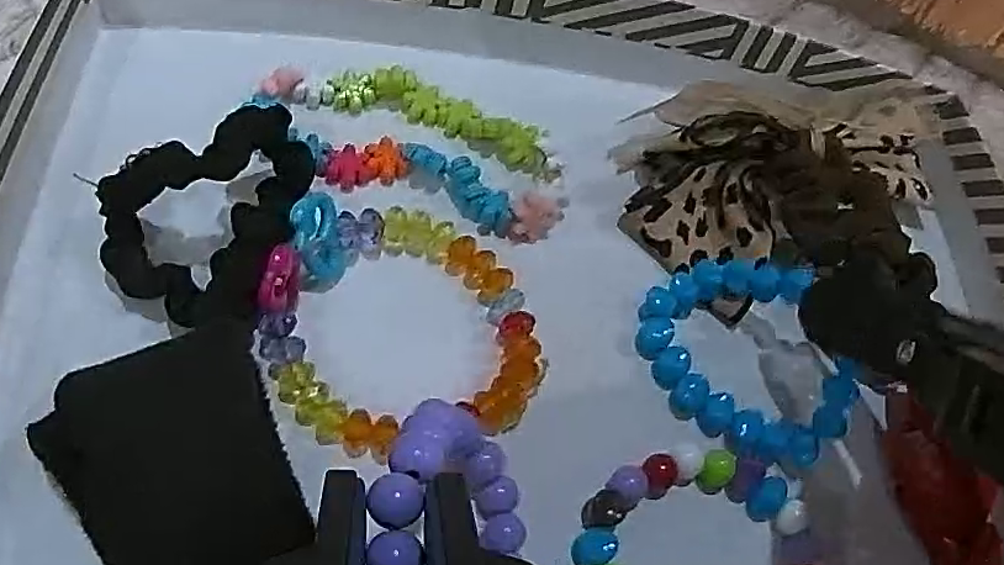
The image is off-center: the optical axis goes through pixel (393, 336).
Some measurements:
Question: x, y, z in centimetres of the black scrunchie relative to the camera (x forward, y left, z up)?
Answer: (19.2, 3.6, 4.9)

